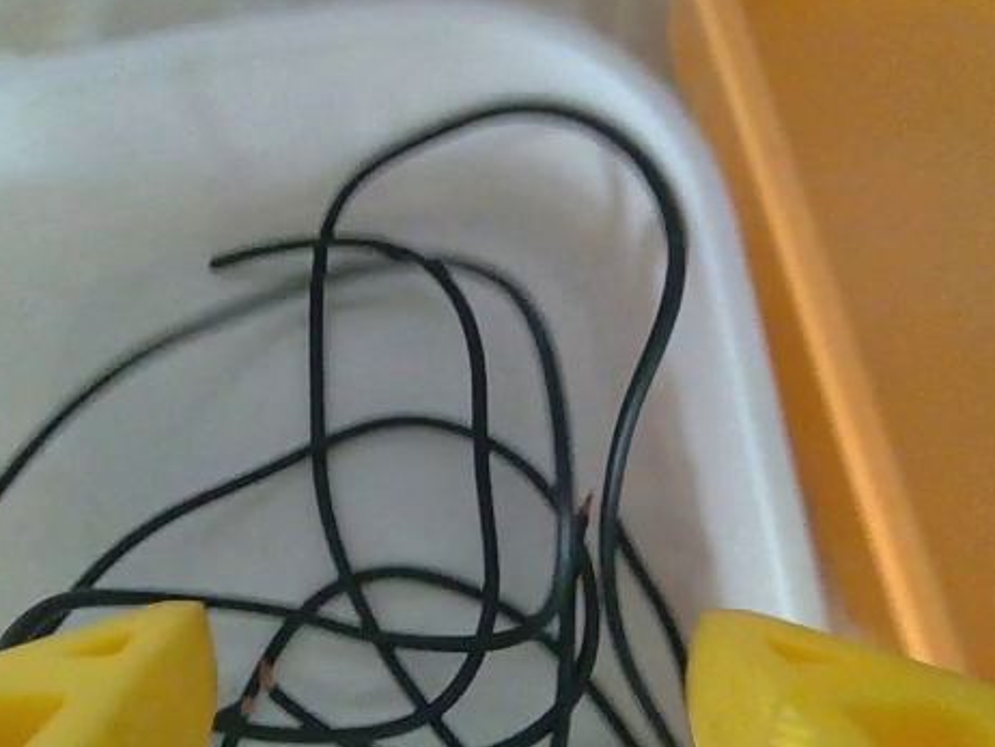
What's the horizontal offset of the white tub at (50,141) from the tool tip in this view? Roughly is fine. Tell me briefly. Not visible? Then just say NOT_FOUND.
7 cm to the left or so.

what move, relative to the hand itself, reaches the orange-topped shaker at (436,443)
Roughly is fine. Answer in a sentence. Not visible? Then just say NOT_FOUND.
NOT_FOUND

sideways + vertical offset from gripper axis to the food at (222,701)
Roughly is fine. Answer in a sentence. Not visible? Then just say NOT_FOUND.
NOT_FOUND

